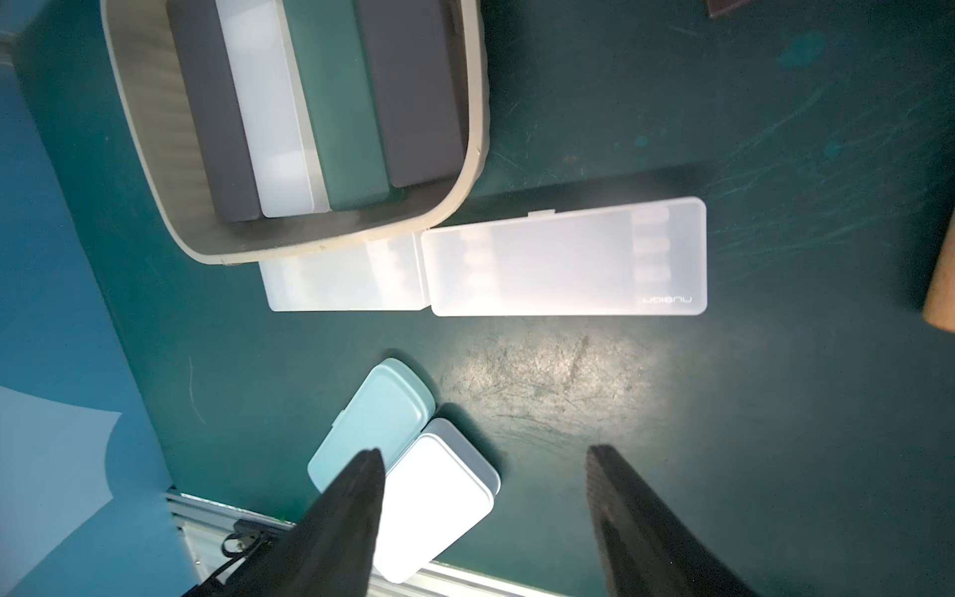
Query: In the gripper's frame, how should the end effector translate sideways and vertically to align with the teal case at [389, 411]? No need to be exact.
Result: It's 9 centimeters to the left and 16 centimeters down in the gripper's frame.
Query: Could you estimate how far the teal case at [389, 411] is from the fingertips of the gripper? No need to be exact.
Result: It measures 26 centimeters.
